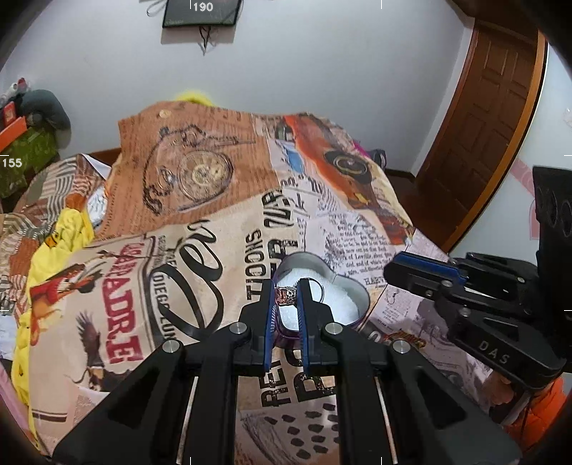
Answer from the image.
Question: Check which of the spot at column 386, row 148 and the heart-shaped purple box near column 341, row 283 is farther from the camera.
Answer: The spot at column 386, row 148.

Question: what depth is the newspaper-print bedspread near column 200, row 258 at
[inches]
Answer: 9.8 in.

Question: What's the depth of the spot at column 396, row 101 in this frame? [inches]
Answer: 53.6 in.

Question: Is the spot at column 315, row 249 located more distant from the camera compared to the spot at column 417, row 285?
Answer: Yes.

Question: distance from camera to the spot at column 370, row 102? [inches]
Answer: 52.9 in.

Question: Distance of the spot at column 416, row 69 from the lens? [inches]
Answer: 45.5 in.

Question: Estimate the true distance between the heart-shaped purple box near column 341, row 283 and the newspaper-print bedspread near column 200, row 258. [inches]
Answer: 6.5 in.

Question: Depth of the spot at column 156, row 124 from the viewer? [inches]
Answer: 16.3 in.

